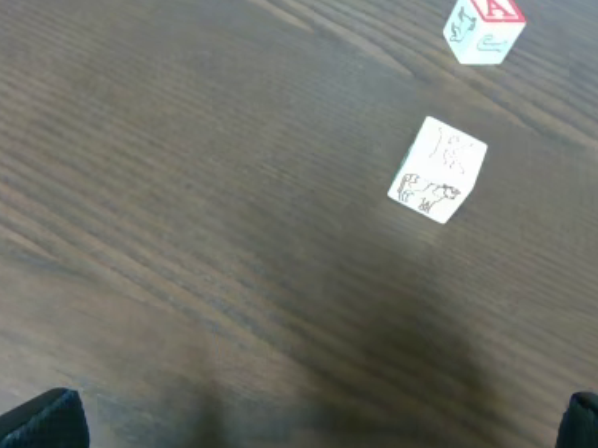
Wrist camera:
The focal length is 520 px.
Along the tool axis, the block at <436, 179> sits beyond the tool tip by 0.14 metres.
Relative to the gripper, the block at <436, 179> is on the right.
